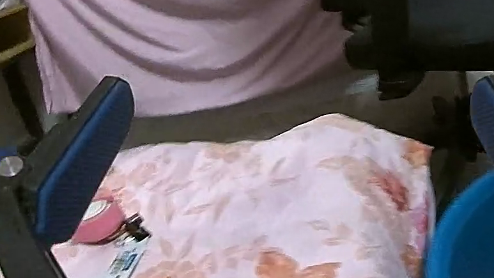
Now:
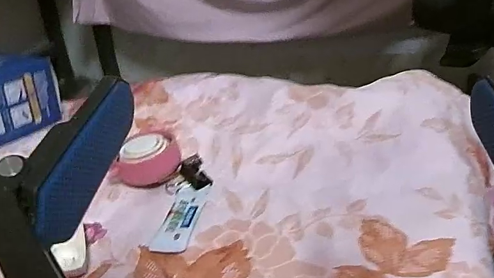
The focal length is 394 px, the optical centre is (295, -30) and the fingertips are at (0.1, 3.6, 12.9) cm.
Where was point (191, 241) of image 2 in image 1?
out of view
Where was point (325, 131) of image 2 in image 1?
[238, 181]
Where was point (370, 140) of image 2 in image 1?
[274, 185]
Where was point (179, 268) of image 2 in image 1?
out of view
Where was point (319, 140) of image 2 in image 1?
[233, 189]
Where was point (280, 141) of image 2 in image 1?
[203, 194]
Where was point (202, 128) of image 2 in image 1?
[142, 191]
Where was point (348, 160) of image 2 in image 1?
[255, 204]
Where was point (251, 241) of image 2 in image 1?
[176, 277]
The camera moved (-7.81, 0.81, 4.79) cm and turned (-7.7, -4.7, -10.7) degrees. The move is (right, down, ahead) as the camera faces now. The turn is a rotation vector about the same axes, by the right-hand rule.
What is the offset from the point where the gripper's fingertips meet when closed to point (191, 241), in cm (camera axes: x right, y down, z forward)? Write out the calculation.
In image 1: out of view, so can't triangulate
Depth by eye ≈ 19.5 cm
Right of the camera ≈ -6.4 cm
Down from the camera ≈ 16.8 cm
From the fingertips = (right, down, depth) - fingertips = (-6.4, 16.8, 19.5) - (0.1, 3.6, 12.9) = (-6.5, 13.2, 6.6) cm
Would closing now pinch that exact spot? no
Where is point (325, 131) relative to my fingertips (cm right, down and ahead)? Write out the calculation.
In image 1: (238, 181)
Lens distortion: too large to triangulate
Depth by eye ≈ 29.1 cm
Right of the camera ≈ 2.4 cm
Down from the camera ≈ 12.7 cm
From the fingertips = (right, down, depth) - fingertips = (2.4, 12.7, 29.1) - (0.1, 3.6, 12.9) = (2.3, 9.1, 16.2) cm
Would closing now pinch that exact spot? no
